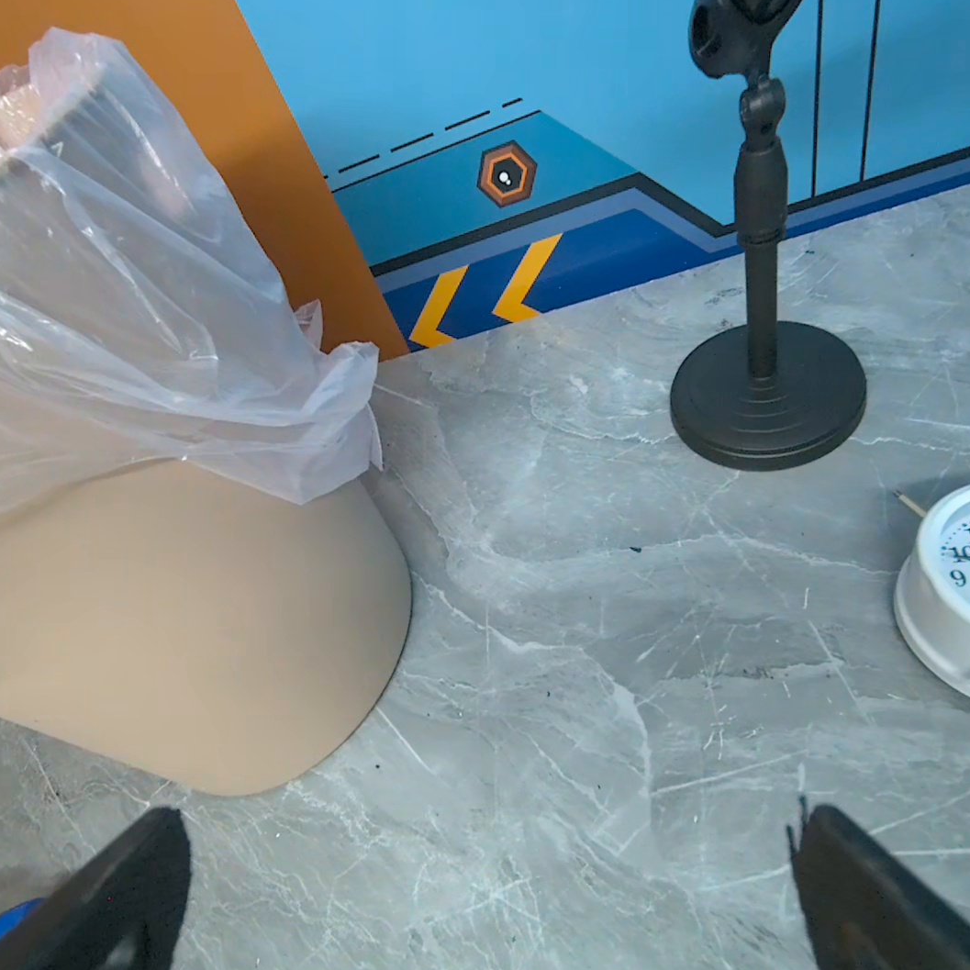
Q: Sweeping your eyes across from the left edge, would the beige bin at (164, 618) be seen after or before the midpoint?
A: before
Q: If this photo were flipped left-to-right, on which side would the beige bin at (164, 618) appear, left or right?
A: right
